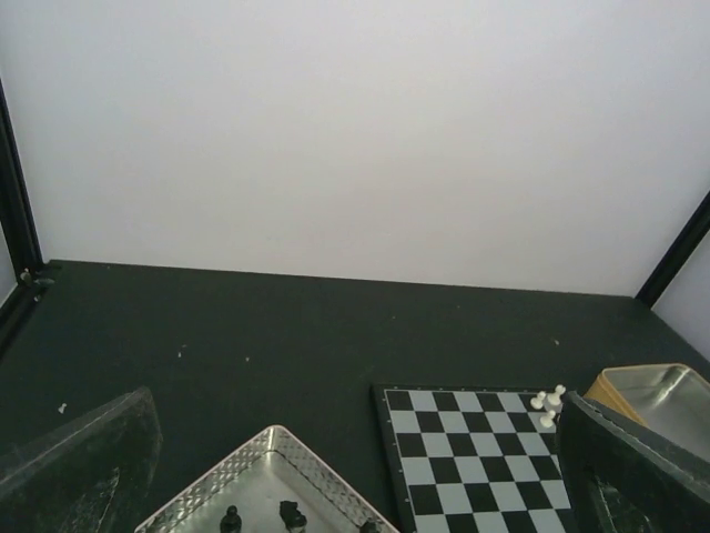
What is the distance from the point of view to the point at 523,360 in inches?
26.95

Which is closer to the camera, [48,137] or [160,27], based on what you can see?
[160,27]

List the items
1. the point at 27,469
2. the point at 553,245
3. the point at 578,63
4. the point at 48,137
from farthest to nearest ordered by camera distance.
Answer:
1. the point at 553,245
2. the point at 578,63
3. the point at 48,137
4. the point at 27,469

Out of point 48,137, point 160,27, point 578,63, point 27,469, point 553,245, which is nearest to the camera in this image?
point 27,469

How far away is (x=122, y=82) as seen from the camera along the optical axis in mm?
566

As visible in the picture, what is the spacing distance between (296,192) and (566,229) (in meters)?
0.528

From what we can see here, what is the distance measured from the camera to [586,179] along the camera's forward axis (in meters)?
0.785

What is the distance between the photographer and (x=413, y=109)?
0.655 metres

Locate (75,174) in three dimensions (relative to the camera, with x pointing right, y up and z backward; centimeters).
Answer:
(-40.5, 13.6, -62.2)

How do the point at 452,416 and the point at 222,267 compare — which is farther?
the point at 222,267

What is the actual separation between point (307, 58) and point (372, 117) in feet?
0.408

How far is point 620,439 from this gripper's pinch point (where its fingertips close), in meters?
0.050

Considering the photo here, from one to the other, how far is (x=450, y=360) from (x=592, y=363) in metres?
0.259

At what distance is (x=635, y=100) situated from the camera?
27.99 inches

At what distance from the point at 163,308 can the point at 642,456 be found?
2.108ft

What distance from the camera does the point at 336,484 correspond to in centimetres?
41.6

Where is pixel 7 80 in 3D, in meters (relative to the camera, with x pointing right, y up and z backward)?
(-0.439, 0.237, -0.542)

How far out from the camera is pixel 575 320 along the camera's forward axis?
815 mm

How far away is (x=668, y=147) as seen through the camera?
775mm

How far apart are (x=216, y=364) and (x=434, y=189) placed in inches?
17.50

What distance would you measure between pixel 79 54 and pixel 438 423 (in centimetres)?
63.9

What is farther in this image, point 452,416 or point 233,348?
point 233,348

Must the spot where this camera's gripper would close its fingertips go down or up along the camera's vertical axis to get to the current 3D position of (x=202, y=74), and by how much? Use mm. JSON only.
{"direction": "up", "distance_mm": 293}

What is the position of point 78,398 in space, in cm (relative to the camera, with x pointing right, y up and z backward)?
(-30.8, -14.2, -47.6)

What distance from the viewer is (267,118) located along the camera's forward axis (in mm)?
625

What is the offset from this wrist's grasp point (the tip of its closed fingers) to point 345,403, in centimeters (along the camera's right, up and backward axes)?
(-1.5, -13.5, -44.9)

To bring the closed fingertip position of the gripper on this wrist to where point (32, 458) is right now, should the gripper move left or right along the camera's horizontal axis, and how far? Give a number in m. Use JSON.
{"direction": "left", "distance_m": 0.050}
